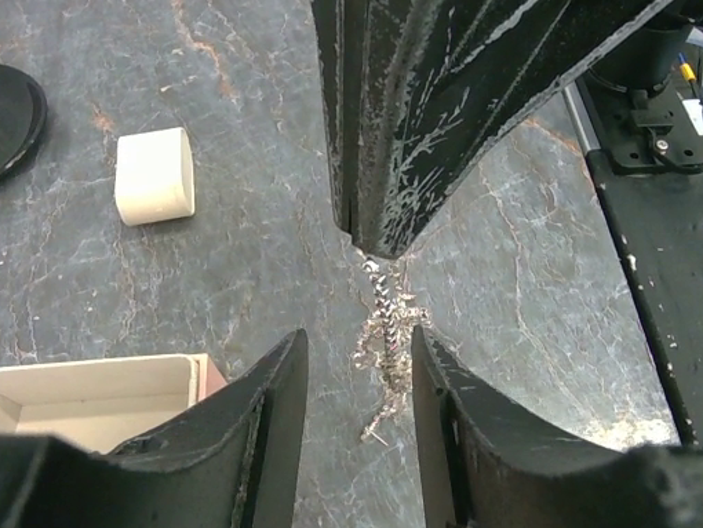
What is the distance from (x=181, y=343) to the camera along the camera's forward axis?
32.9 centimetres

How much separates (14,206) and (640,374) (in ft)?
1.412

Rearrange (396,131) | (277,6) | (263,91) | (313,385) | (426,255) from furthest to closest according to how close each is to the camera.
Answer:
1. (277,6)
2. (263,91)
3. (426,255)
4. (313,385)
5. (396,131)

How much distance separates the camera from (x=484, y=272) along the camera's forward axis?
1.142 ft

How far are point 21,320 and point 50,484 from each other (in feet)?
1.185

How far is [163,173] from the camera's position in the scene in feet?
1.170

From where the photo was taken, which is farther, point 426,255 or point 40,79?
point 40,79

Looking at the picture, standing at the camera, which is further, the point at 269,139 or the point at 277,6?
the point at 277,6

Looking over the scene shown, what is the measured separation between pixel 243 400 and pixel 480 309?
0.851ft

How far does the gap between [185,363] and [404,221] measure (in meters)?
0.164

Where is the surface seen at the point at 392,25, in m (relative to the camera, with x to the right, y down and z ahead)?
(0.005, -0.031, 0.070)

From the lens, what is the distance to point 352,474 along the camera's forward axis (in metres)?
0.285

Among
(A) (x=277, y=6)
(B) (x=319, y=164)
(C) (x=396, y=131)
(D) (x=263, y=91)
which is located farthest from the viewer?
(A) (x=277, y=6)

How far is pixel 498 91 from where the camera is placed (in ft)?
0.308

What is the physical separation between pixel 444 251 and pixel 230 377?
15.7 centimetres

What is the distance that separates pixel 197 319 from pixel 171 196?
0.083 m

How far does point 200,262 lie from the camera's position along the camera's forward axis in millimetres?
359

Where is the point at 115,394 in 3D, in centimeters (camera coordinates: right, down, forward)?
(-11.1, 6.2, 25.5)

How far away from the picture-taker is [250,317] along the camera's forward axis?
33.6 centimetres

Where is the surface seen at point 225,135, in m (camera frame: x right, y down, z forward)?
(-0.097, -0.099, 0.420)

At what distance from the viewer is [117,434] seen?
0.259 m

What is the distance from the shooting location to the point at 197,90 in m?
0.449

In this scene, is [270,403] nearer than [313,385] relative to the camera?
Yes
